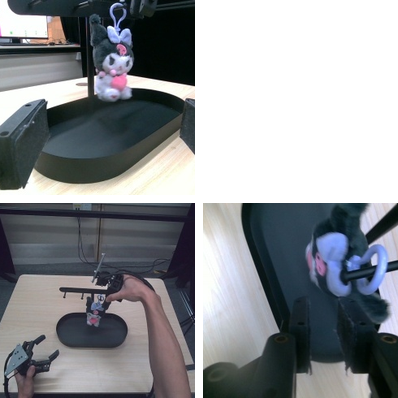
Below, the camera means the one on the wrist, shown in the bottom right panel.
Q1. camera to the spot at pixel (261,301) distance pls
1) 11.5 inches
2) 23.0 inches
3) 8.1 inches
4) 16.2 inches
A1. 1)

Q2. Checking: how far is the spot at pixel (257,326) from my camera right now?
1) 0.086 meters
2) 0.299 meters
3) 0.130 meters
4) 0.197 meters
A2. 2)

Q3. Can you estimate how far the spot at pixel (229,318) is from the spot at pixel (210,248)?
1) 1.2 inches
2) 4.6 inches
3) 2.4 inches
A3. 2)

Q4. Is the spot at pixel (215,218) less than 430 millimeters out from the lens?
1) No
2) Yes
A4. 2)

